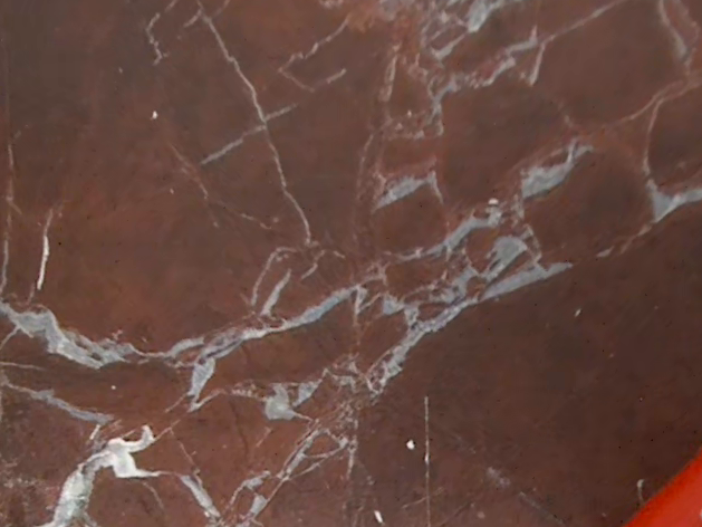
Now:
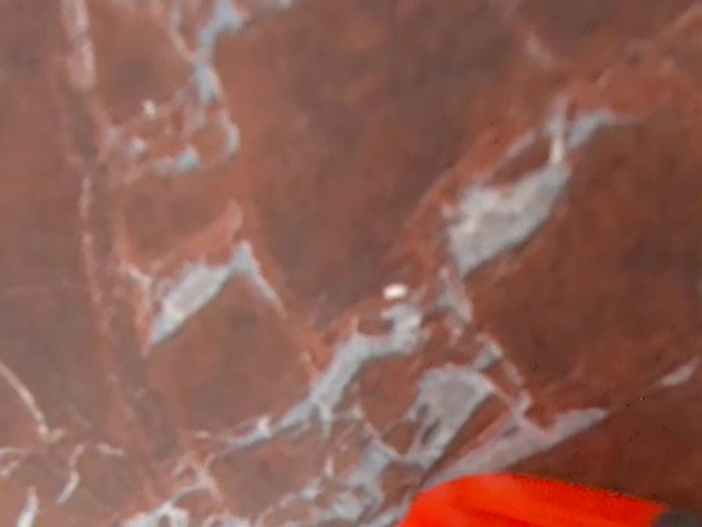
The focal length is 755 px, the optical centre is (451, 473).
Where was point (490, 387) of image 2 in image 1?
[525, 248]
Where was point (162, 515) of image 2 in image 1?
[353, 290]
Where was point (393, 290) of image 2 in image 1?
[492, 201]
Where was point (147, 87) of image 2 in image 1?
[410, 106]
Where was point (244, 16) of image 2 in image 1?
[458, 88]
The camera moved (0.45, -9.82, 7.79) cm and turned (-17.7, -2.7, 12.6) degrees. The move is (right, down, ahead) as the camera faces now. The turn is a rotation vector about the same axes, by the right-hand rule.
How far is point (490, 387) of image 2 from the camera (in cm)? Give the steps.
Same point in image 1: (525, 248)
Lens distortion: small, but non-square pixels can throw off triangulation
Estimated depth ≈ 7.9 cm
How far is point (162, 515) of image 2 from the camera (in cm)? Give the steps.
Same point in image 1: (353, 290)
Lens distortion: small, but non-square pixels can throw off triangulation
Estimated depth ≈ 9.3 cm
